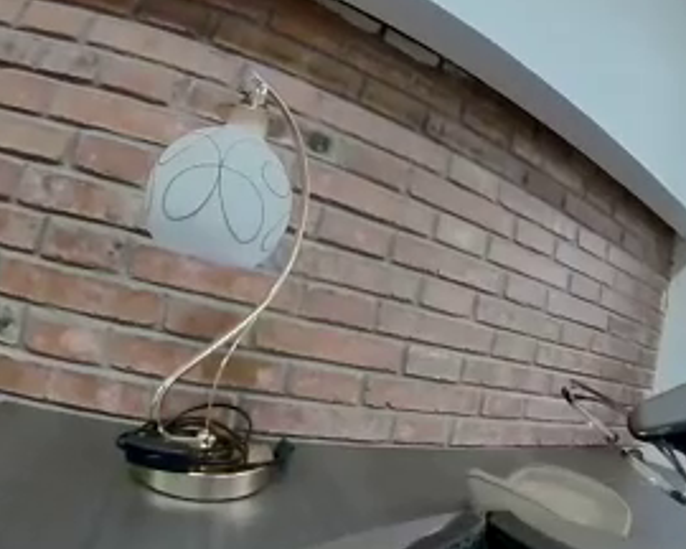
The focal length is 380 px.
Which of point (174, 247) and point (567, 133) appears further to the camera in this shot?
point (567, 133)

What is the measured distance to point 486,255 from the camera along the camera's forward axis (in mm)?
686

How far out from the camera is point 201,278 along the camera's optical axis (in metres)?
0.55

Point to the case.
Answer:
[550, 491]

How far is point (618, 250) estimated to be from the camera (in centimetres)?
81.2

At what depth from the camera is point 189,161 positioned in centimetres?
32.7

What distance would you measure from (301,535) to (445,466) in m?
0.30

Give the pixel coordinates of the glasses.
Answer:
(646, 443)

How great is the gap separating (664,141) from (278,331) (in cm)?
96.8

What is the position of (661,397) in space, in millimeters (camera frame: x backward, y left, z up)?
(-197, -220, -87)

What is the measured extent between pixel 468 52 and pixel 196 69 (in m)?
0.42

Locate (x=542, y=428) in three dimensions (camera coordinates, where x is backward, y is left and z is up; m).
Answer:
(-0.705, -0.417, -0.337)

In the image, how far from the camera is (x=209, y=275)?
0.55 m

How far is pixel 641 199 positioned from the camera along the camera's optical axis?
2.579 feet

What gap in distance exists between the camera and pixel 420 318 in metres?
0.64

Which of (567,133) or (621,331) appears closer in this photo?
(567,133)

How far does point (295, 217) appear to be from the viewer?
59.2 cm

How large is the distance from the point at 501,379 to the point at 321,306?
381 millimetres
